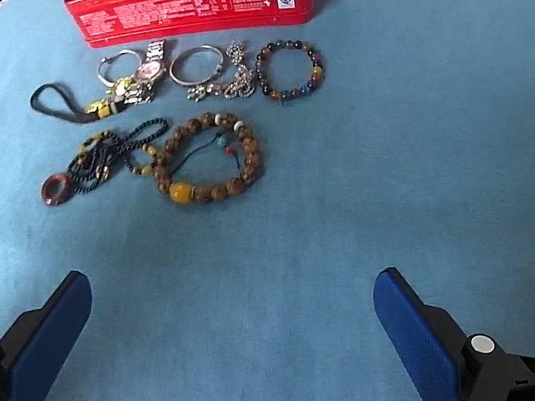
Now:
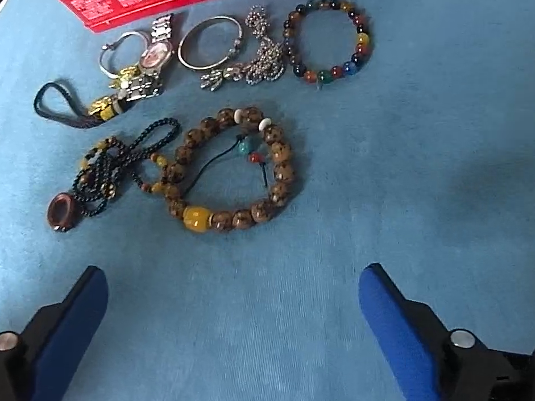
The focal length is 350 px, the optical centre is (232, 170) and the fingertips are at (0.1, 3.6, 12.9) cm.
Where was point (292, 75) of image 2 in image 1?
[261, 93]
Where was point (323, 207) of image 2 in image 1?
[281, 186]
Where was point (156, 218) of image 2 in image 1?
[144, 194]
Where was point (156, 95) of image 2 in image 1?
[147, 102]
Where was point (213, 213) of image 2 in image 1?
[194, 187]
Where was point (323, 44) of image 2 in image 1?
[286, 73]
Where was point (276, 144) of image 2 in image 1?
[247, 139]
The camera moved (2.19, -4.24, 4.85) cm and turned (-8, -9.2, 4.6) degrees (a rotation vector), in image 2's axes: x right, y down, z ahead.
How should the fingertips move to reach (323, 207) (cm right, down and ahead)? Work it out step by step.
Match in image 1: (281, 186)
Lens distortion: small
Without the rotation = (281, 186) rotated by (8, 9.2, -4.6) degrees = (340, 130)
Shift in y = 130 - 207 = -77 px
Pixels from centre = 130 - 170 = -40 px
Depth = (focal length * move down - pixels from centre * move ahead) / shift = (350 * (-4.24) - (-40) * 4.85) / (-77) = (-1484 - (-194)) / (-77) = -1290 / (-77) = 16.8 cm
Right of the camera = (x - centre x) * depth / focal length = (323 - 232) * 16.8 / 350 = 4.4 cm
Down from the camera = (y - centre y) * depth / focal length = (207 - 170) * 16.8 / 350 = 1.8 cm
Offset = (right, down, depth) - fingertips = (4.4, 1.8, 16.8) - (0.1, 3.6, 12.9) = (4.3, -1.8, 3.9) cm
Between the fingers? no
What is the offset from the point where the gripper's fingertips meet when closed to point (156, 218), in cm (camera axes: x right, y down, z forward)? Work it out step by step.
Match in image 1: (144, 194)
Lens distortion: small
Without the rotation = (144, 194) rotated by (8, 9.2, -4.6) degrees = (202, 150)
Shift in y = 150 - 218 = -68 px
Pixels from centre = 150 - 170 = -20 px
Depth = (focal length * move down - pixels from centre * move ahead) / shift = (350 * (-4.24) - (-20) * 4.85) / (-68) = (-1484 - (-97)) / (-68) = -1387 / (-68) = 20.4 cm
Right of the camera = (x - centre x) * depth / focal length = (156 - 232) * 20.4 / 350 = -4.4 cm
Down from the camera = (y - centre y) * depth / focal length = (218 - 170) * 20.4 / 350 = 2.8 cm
Offset = (right, down, depth) - fingertips = (-4.4, 2.8, 20.4) - (0.1, 3.6, 12.9) = (-4.5, -0.8, 7.5) cm
Between the fingers? no
